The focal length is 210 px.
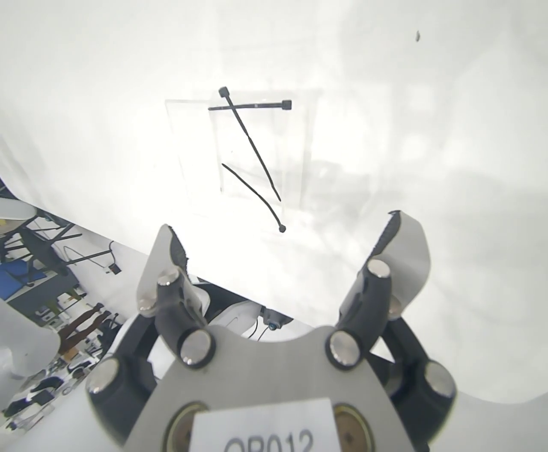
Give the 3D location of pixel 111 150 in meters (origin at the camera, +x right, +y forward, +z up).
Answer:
(-0.216, 0.248, 0.085)

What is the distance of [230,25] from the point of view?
133 mm

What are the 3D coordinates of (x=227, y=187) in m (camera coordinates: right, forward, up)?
(-0.051, 0.202, 0.030)

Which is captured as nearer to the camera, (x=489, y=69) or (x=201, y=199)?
(x=489, y=69)

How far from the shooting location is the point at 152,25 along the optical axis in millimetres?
153

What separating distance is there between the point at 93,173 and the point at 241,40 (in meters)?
0.303

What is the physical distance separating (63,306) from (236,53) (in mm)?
5633

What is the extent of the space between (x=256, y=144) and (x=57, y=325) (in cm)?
584.7

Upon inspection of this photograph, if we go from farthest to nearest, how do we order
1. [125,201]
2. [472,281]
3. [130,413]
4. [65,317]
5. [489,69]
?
[65,317] > [125,201] > [472,281] > [489,69] > [130,413]

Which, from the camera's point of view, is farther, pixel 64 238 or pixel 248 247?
pixel 64 238

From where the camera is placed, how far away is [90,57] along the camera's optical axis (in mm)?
190

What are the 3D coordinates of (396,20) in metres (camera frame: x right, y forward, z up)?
(0.065, 0.104, 0.106)

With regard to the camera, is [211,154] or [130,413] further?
[211,154]

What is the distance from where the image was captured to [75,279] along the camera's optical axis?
3203 mm

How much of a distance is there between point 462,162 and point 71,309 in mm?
5796

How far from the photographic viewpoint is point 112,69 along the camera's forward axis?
188 millimetres

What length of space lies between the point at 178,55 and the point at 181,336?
202 millimetres

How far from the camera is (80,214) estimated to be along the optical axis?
37.2cm

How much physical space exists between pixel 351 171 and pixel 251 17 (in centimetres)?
12.4

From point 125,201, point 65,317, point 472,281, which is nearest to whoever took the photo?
point 472,281

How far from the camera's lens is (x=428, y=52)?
0.345 ft

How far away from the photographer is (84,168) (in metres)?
0.293

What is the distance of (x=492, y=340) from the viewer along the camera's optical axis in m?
0.167
